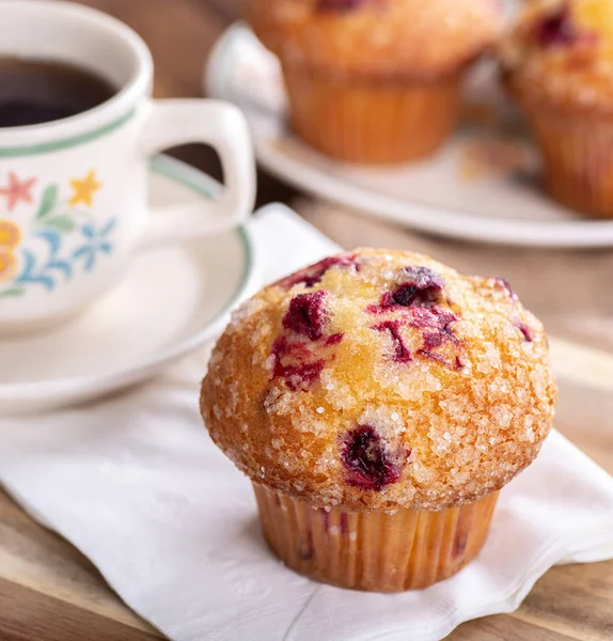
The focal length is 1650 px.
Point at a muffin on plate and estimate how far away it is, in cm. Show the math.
Pixel: (380, 412)
Endpoints: (271, 547), (496, 278)
Apparent size = √((496 − 271)² + (547 − 278)²) = 351 px
True size ≈ 8.6 cm
Depth = focal length × true size ÷ apparent size = 1650 × 8.6 ÷ 351 = 40.4 cm
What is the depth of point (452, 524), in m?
0.417
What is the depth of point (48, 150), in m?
0.467
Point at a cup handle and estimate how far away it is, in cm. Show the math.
Pixel: (230, 153)
Endpoints: (201, 98), (201, 235)
Apparent size = 235 − 98 = 137 px
True size ≈ 4.1 cm
Depth = focal length × true size ÷ apparent size = 1650 × 4.1 ÷ 137 = 49.4 cm
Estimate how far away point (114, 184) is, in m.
0.486
